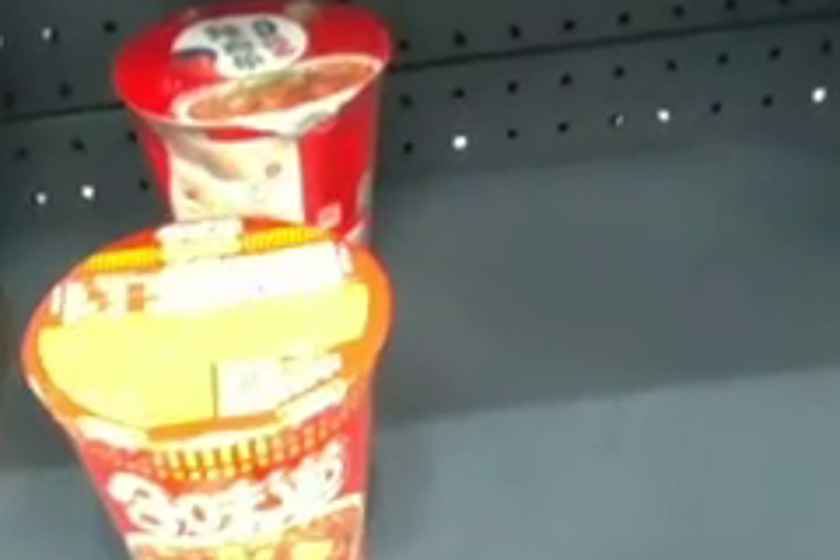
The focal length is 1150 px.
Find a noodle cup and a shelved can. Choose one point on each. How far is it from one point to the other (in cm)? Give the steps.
Noodle cup: pixel (246, 78), depth ≈ 39.3 cm
Shelved can: pixel (208, 334), depth ≈ 28.6 cm
Gap in the image plane ≈ 9.3 cm
Depth gap = 39.3 - 28.6 = 10.7 cm
Straight-line distance = sqrt(gap in the image plane^2 + depth gap^2) = sqrt(9.3^2 + 10.7^2) = 14.2 cm
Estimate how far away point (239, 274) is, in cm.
30.5
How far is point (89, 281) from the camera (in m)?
0.306
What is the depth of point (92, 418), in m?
0.266
